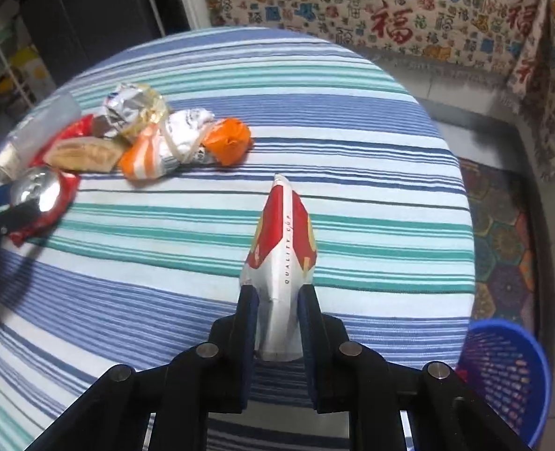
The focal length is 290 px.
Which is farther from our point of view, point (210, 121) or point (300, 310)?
point (210, 121)

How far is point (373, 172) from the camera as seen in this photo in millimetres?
188

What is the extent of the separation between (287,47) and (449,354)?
0.349m

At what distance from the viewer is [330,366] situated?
0.242 ft

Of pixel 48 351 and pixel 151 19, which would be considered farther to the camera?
pixel 151 19

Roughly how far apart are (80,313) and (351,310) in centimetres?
16.8

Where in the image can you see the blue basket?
[507,372]

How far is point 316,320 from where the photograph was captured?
0.093 m

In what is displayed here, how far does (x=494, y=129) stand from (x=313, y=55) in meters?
0.831

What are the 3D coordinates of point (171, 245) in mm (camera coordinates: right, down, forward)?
(-67, 13, 172)

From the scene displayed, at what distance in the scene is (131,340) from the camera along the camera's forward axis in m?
0.142

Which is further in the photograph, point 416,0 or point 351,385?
point 416,0

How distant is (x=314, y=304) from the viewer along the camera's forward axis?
10.1cm

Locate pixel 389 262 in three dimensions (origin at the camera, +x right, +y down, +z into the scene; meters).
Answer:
(0.063, 0.021, 0.153)

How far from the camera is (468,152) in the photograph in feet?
2.501

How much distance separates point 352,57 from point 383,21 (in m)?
0.489

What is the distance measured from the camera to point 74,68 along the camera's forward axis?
90.5 centimetres

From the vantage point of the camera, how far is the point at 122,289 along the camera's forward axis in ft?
0.521

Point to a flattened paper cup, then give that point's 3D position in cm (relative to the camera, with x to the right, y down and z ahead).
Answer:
[281,257], at (0.1, 1.3, 11.2)
